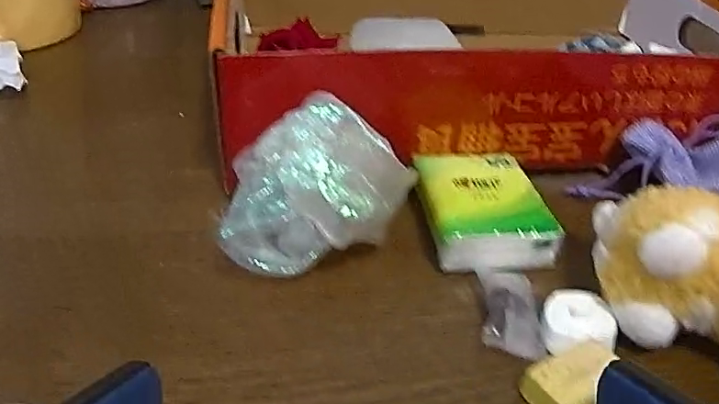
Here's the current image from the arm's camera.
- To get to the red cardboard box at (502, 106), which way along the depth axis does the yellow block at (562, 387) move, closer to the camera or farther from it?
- Farther.
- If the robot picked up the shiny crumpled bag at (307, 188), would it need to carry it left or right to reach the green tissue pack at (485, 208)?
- Right.
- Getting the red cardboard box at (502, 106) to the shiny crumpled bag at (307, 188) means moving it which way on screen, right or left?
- Left.
